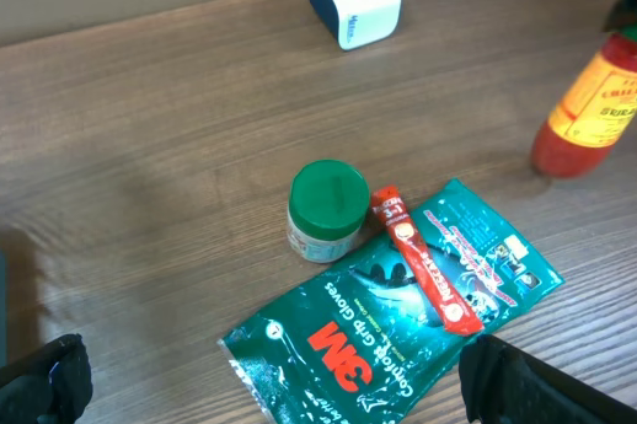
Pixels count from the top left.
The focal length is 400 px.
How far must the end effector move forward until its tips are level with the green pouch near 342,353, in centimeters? Around 17.8cm.
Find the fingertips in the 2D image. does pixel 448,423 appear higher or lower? Lower.
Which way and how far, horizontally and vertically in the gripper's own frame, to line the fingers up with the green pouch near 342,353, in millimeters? Right 51mm, down 179mm.
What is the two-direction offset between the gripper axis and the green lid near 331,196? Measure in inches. Right 1.6in, down 2.3in.
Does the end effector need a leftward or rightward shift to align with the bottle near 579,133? Right.
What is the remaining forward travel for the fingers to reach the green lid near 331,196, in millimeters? Around 229mm.
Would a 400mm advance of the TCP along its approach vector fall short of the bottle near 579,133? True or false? False.
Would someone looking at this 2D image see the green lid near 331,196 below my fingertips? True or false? False.
